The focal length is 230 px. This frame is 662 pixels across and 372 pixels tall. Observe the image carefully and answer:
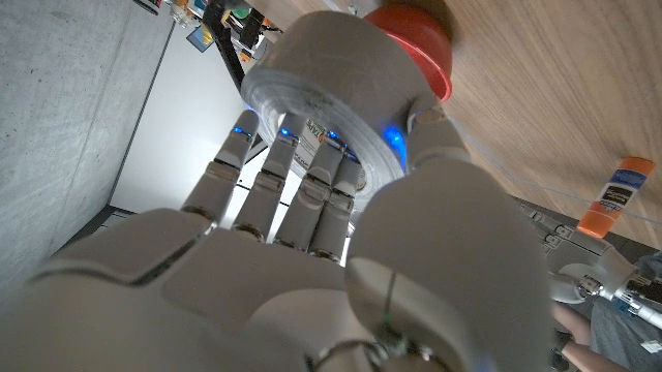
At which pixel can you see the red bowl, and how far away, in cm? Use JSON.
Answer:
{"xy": [420, 37], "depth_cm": 24.9}

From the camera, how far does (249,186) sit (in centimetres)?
215.9

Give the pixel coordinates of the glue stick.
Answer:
(614, 196)

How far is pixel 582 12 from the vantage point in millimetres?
181

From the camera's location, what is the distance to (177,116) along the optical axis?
6.597 feet

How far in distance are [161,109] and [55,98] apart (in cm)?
114.2

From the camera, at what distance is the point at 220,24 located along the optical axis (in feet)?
2.374

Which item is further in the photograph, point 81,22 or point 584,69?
point 81,22

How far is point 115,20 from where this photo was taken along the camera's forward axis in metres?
1.073

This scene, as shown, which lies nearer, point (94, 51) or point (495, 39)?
point (495, 39)

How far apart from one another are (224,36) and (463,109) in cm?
75.0

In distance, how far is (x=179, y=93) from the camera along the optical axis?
196.6cm

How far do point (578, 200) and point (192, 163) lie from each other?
8.148ft

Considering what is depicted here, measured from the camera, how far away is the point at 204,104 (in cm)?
206.0

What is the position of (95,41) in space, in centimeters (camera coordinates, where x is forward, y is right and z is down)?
(100.1, -100.6, -60.4)

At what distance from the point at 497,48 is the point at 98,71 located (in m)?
1.591

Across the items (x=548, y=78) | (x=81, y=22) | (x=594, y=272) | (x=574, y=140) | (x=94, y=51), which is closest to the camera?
(x=548, y=78)

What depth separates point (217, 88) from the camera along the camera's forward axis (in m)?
2.065

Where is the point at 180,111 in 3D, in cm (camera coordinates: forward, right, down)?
(200.7, -127.7, -65.1)

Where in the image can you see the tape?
(331, 103)
